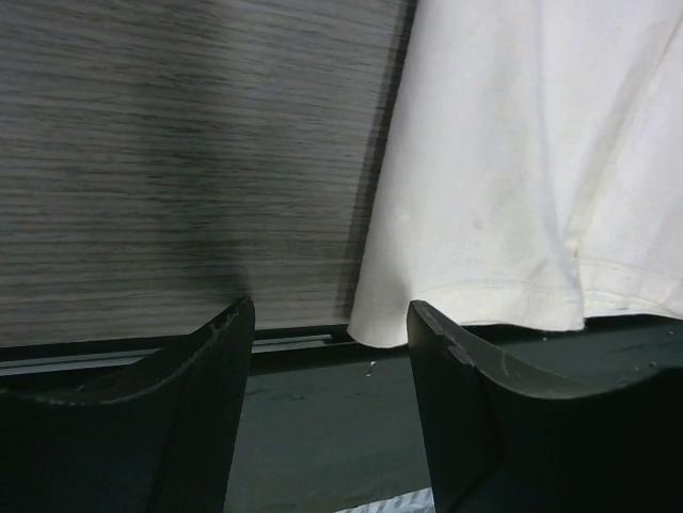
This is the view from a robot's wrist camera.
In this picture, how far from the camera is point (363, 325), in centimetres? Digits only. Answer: 16.5
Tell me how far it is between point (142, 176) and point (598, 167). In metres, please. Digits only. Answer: 0.183
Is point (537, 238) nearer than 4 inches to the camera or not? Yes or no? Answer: no
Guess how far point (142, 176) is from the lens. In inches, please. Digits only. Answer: 4.7
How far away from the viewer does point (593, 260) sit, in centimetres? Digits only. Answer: 21.2
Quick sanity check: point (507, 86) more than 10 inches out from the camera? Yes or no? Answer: no
